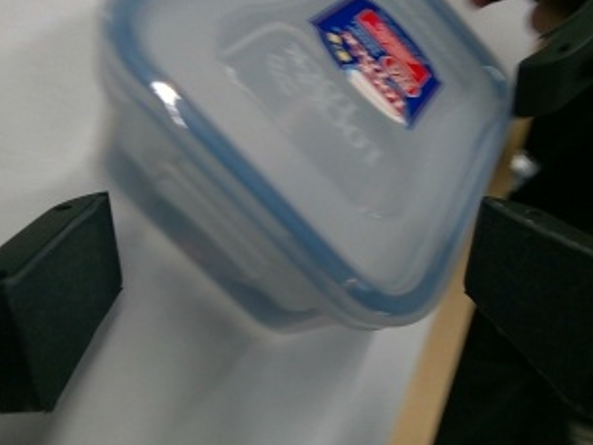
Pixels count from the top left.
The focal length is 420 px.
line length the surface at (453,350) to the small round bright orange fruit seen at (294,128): No small round bright orange fruit visible
pixel of the box: (310,158)
greater camera distance (the surface at (82,82), the surface at (459,296)): The surface at (459,296)
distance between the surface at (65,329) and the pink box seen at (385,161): Not in view
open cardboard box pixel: Not in frame
shallower of the surface at (117,278) and the surface at (195,263): The surface at (117,278)
